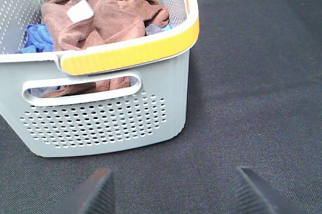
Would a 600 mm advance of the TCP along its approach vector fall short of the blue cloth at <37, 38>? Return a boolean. False
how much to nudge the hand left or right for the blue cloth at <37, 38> Left 21 cm
